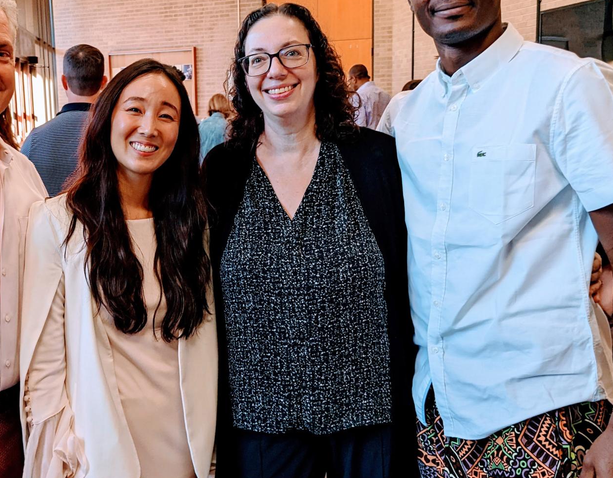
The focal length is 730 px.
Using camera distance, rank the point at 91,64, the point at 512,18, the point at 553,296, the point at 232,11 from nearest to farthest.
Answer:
the point at 553,296
the point at 91,64
the point at 512,18
the point at 232,11

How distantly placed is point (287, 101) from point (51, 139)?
232cm

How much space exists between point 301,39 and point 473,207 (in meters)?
0.60

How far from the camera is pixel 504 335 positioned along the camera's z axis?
153cm

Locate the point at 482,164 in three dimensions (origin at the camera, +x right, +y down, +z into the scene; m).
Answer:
(0.36, -0.15, 1.53)

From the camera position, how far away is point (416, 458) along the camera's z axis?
177 cm

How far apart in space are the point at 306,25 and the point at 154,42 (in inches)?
521

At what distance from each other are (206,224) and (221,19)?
42.8 ft

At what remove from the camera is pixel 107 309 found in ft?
5.13

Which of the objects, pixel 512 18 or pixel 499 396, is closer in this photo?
pixel 499 396

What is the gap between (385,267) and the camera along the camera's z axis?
1685 millimetres

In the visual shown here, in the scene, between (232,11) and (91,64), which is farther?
(232,11)

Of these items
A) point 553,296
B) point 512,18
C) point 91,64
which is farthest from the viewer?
point 512,18

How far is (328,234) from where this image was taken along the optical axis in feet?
5.54

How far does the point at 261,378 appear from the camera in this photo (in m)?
1.68

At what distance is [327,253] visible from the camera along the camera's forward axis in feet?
5.48

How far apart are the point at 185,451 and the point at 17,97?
1045 centimetres

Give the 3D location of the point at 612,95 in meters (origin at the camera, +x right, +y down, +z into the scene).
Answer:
(0.58, -0.27, 1.44)

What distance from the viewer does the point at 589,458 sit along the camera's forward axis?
58.0 inches

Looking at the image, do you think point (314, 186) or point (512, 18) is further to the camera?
point (512, 18)

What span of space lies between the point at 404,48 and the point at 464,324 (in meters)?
11.8

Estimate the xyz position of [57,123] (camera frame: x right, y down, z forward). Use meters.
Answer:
(-1.31, -0.61, 3.72)

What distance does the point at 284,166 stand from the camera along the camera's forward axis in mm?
1798
